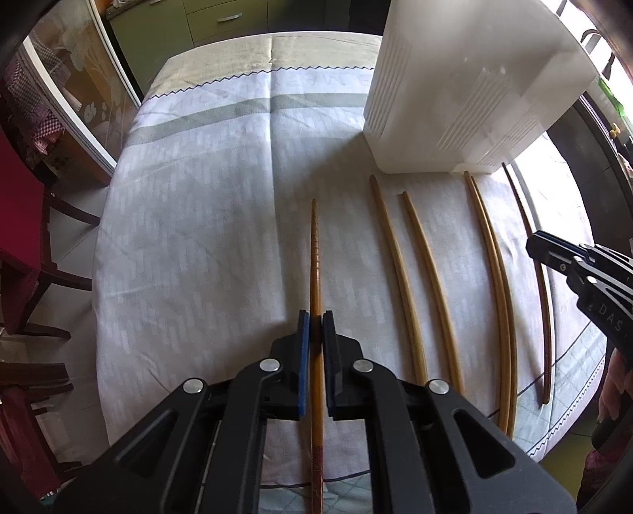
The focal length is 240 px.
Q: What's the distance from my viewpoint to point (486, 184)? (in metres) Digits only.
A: 0.169
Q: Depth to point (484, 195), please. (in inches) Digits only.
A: 6.5
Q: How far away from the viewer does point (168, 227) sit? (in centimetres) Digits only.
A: 14.2
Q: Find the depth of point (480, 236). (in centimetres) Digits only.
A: 15.6
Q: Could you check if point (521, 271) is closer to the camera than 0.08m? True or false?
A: False.
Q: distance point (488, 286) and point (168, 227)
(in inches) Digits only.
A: 9.0
